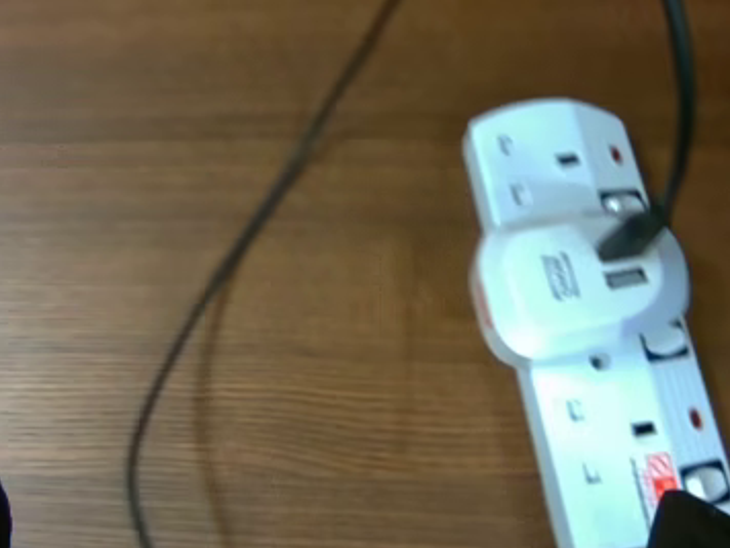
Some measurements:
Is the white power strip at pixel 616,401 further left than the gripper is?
nope
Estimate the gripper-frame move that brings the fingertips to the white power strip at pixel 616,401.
4.1 inches to the right, 2.8 inches down and 5.2 inches forward
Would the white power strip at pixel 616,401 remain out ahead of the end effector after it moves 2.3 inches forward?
yep
